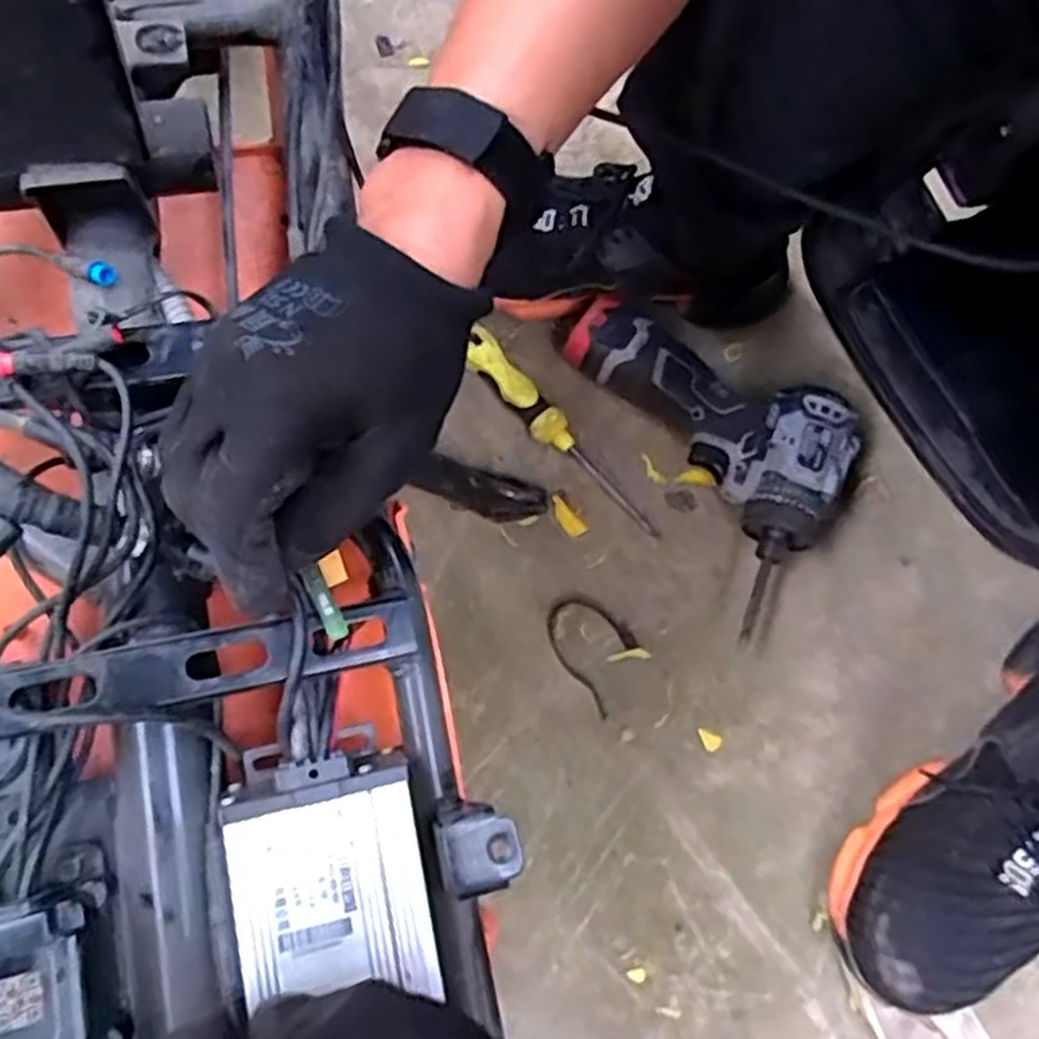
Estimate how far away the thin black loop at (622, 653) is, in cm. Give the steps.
Endpoints: (569, 593), (606, 720)
Real span ≈ 8.8 cm
Span in pixels = sqrt((606 - 569)^2 + (720 - 593)^2) = 132 px
Focal length ≈ 850 px
Distance from the camera = focal length * real span / span in pixels = 850 * 8.8 / 132 = 56.7 cm
